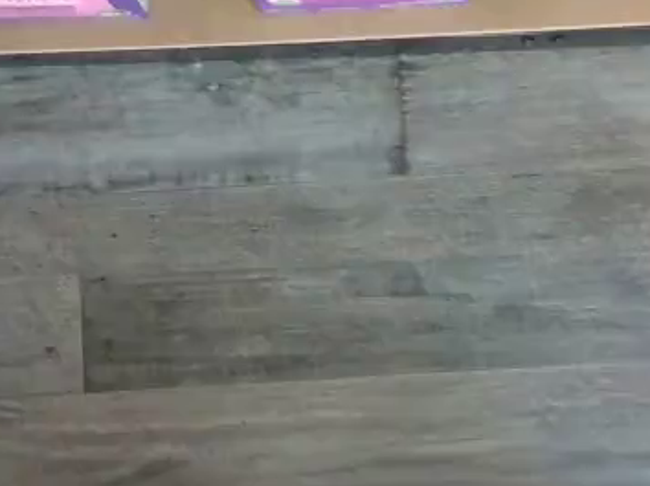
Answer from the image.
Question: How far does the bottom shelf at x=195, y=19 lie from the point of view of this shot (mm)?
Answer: The depth is 742 millimetres.

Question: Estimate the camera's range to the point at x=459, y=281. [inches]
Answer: 31.0 inches or so.

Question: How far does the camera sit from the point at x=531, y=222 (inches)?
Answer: Approximately 31.1 inches.

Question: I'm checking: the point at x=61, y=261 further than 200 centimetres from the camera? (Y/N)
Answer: N

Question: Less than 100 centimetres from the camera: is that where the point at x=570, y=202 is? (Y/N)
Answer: Y

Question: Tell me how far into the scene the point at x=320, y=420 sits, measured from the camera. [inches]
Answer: 30.7 inches from the camera.

